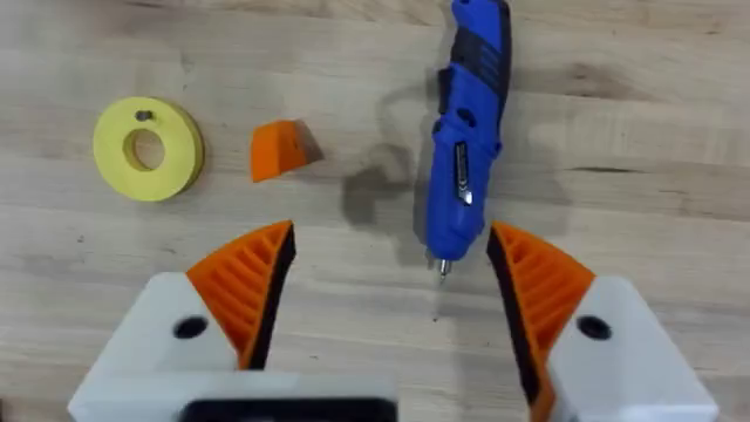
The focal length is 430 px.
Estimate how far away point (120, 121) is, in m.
0.362
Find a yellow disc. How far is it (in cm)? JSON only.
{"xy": [138, 113], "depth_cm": 35.0}
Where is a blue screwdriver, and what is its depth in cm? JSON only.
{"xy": [475, 77], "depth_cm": 32.2}
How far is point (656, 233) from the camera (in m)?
0.376
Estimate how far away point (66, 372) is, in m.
0.428
